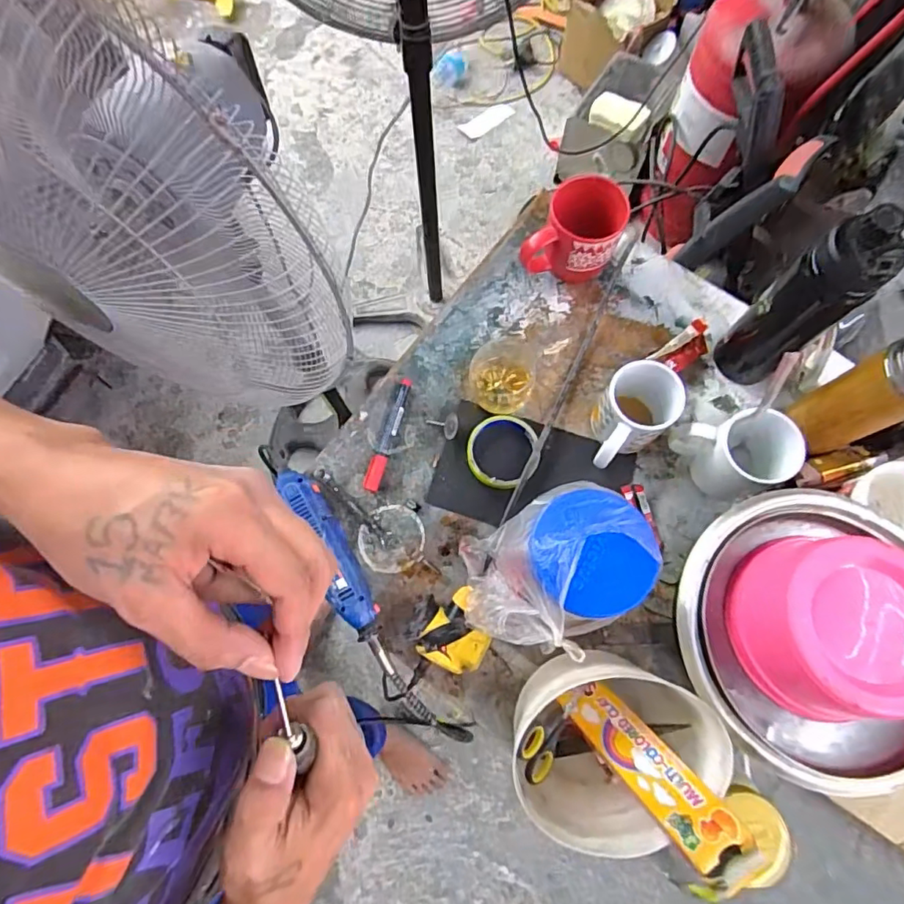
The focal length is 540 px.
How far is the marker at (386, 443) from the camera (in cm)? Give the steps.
Edges: (408, 379), (369, 492)
Real size across the view ≈ 14.6 cm
Size in pixels = √((408 − 369)² + (492 − 379)²) = 120 px
Distance from the camera = focal length × real size ÷ size in pixels = 540 × 14.6 ÷ 120 = 65.7 cm
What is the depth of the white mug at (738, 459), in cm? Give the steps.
Edges: (688, 468), (804, 438)
Real size across the view ≈ 13.4 cm
Size in pixels = √((804 − 688)² + (468 − 438)²) = 120 px
Distance from the camera = focal length × real size ÷ size in pixels = 540 × 13.4 ÷ 120 = 60.3 cm
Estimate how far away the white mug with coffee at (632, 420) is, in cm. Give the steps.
Edges: (593, 460), (685, 390)
Real size across the view ≈ 13.3 cm
Size in pixels = √((685 − 593)² + (460 − 390)²) = 116 px
Distance from the camera = focal length × real size ÷ size in pixels = 540 × 13.3 ÷ 116 = 61.9 cm
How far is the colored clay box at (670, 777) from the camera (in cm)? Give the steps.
Edges: (583, 687), (747, 880)
Real size across the view ≈ 21.6 cm
Size in pixels = √((747 − 583)² + (880 − 687)²) = 253 px
Distance from the camera = focal length × real size ÷ size in pixels = 540 × 21.6 ÷ 253 = 46.1 cm
